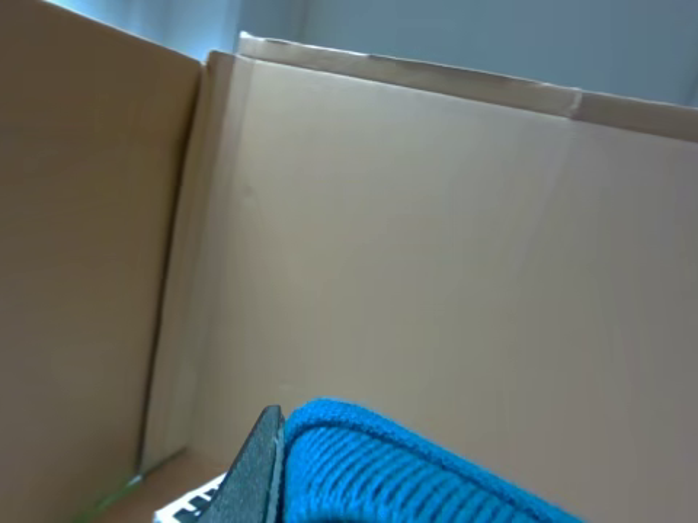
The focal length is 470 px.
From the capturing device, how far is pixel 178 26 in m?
1.085

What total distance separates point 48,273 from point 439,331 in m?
0.537

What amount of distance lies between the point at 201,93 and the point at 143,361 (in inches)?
18.73

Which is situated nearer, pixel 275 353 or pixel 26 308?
pixel 26 308

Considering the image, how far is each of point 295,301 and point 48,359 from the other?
0.375 m

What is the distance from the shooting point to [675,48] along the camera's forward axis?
1.226m

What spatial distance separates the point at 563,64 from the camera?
4.303 feet

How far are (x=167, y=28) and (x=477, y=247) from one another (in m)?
0.893

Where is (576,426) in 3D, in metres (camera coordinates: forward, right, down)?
(0.635, 0.292, 0.213)

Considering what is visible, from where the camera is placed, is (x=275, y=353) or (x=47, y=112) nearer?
(x=47, y=112)

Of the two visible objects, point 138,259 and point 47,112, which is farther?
point 138,259

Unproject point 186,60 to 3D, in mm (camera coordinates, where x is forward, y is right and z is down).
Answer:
(722, -256, -319)

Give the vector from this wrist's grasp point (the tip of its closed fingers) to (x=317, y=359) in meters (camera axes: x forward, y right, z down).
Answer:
(0.692, -0.043, 0.130)

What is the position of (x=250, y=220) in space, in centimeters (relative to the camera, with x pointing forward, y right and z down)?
(80.3, -17.0, -7.1)

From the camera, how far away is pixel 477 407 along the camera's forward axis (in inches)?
26.99

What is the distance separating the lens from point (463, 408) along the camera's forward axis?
2.277 ft

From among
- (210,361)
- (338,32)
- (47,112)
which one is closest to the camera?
(47,112)

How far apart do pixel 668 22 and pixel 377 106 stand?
98.3 cm

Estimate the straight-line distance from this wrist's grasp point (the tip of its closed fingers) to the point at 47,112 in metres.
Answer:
0.579

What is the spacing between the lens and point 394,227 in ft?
2.291

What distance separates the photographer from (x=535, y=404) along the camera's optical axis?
65.2 cm

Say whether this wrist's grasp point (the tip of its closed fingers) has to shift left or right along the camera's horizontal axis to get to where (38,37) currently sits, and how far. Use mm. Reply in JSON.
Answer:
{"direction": "left", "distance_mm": 328}

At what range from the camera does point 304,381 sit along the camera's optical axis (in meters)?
0.805

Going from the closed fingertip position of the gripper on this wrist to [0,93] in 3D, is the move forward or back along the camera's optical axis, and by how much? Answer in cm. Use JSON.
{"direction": "forward", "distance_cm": 36.3}

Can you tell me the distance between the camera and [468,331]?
67.4 centimetres

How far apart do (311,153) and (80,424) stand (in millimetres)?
559

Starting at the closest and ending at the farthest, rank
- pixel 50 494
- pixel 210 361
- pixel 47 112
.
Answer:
pixel 47 112 → pixel 50 494 → pixel 210 361
